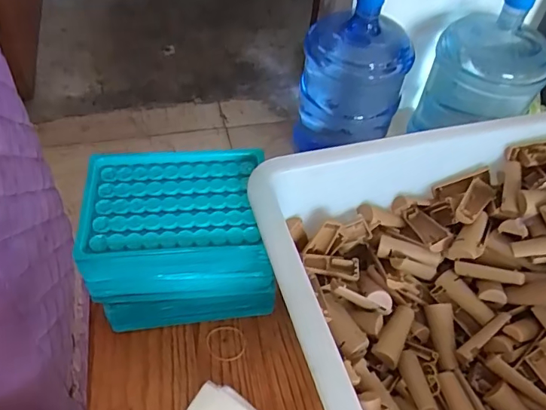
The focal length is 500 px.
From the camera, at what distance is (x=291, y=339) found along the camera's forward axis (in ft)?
1.340

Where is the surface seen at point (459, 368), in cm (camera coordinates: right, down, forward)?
(14.2, 12.4, 37.8)

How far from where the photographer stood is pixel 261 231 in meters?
0.343

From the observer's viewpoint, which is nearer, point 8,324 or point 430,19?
point 8,324

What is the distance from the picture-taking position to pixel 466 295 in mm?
392

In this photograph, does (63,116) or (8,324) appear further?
(63,116)

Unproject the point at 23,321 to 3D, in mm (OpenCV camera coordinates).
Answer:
(-196, 91, 390)

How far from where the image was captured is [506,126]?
1.330ft

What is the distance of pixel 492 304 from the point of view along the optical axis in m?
0.388

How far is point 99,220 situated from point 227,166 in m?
0.101

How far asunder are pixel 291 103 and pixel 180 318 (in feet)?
3.411

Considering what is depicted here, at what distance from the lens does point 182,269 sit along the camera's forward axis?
34.1 cm

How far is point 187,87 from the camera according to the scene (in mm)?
1424

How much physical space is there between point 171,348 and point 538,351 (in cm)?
27.5

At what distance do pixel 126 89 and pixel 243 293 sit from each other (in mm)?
1149

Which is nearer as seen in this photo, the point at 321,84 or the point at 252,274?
the point at 252,274

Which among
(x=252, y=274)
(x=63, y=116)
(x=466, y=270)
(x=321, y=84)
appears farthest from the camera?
(x=63, y=116)

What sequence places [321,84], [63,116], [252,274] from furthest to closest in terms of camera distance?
1. [63,116]
2. [321,84]
3. [252,274]

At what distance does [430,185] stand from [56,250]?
36.0cm

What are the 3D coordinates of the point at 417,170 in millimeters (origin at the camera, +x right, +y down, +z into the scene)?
(117, -28, 402)

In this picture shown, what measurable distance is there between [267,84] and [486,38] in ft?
1.838

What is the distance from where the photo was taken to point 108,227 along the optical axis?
34.1cm

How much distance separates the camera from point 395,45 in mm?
981
